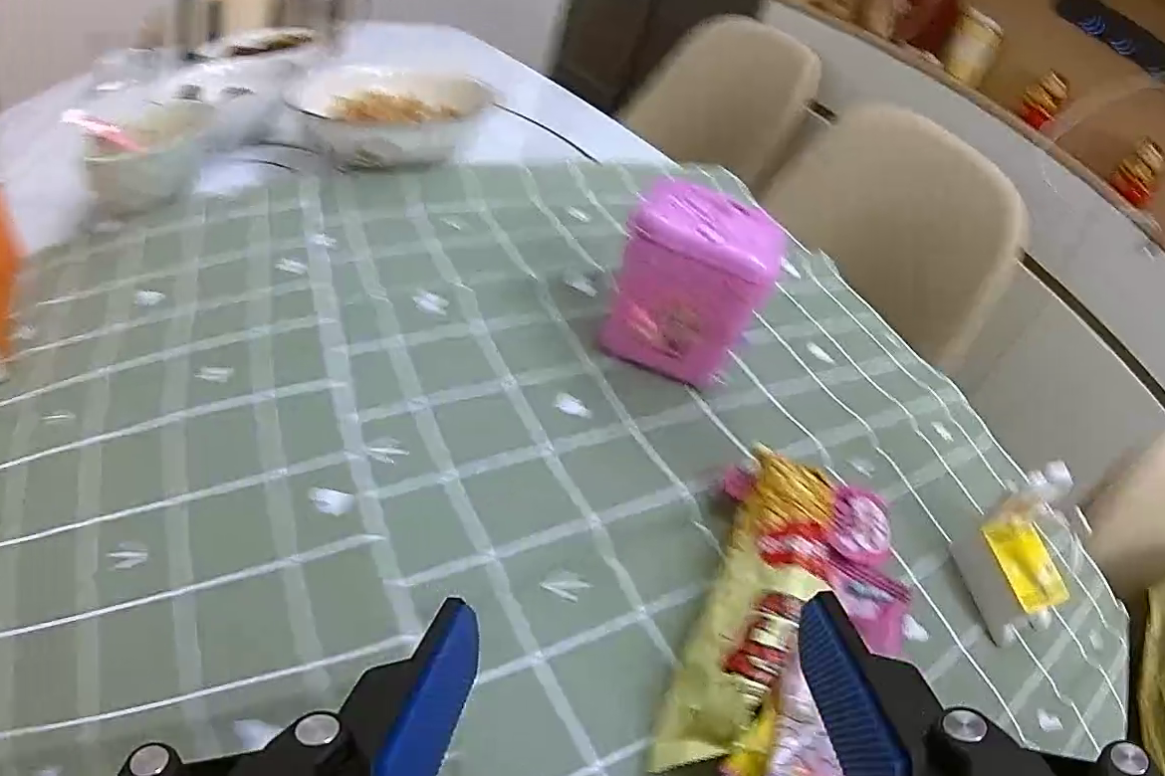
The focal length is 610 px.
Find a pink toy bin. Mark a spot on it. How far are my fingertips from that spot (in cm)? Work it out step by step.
Where the fingertips would meet: pixel (634, 618), depth ≈ 13.1 cm
Pink toy bin: pixel (704, 258), depth ≈ 28.5 cm
Forward = object depth - fingertip depth = 28.5 - 13.1 = 15.4 cm
Right of the fingertips ≈ 3.3 cm
Down from the fingertips ≈ -13.2 cm
Distance = √(forward² + right² + down²) = √(15.4² + 3.3² + (-13.2)²) = 20.5 cm
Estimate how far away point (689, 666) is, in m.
0.227
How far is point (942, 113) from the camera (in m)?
0.886
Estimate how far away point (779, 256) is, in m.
0.300
